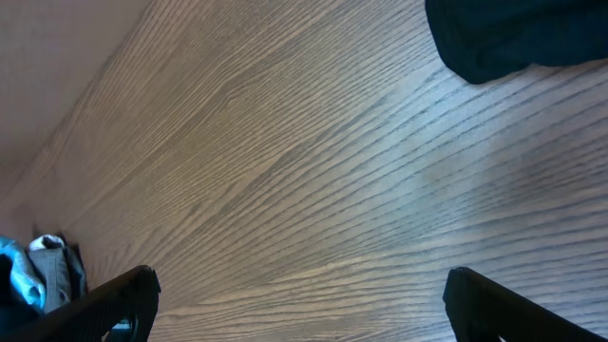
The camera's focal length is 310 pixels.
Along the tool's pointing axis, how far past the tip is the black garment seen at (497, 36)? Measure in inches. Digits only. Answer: 5.3
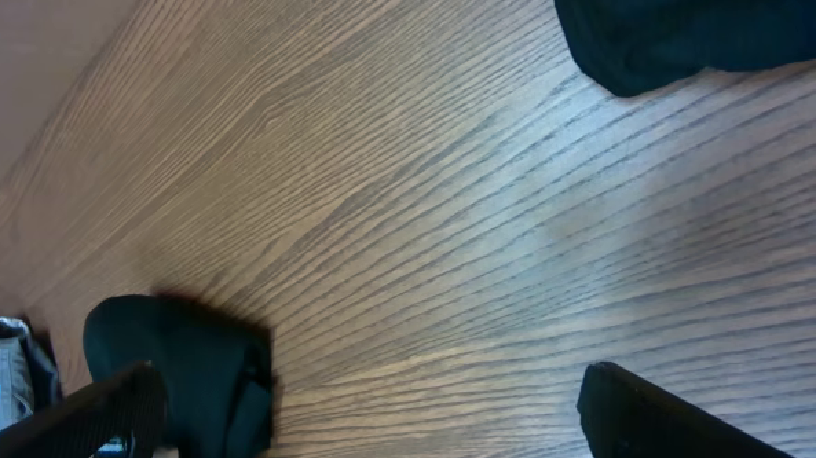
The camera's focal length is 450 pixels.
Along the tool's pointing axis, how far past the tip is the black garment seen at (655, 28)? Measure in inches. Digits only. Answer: 5.3
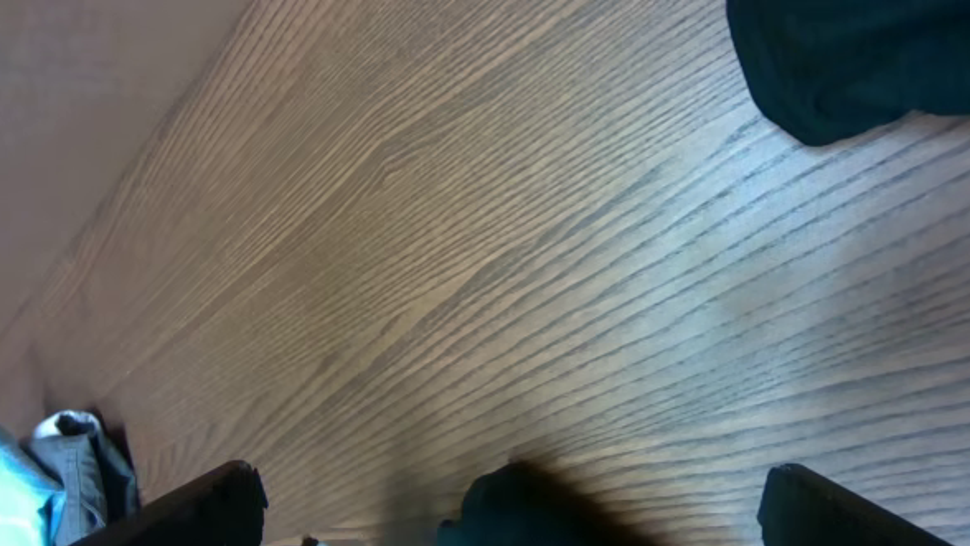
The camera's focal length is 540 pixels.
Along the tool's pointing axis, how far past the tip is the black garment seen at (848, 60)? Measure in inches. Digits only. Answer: 5.4
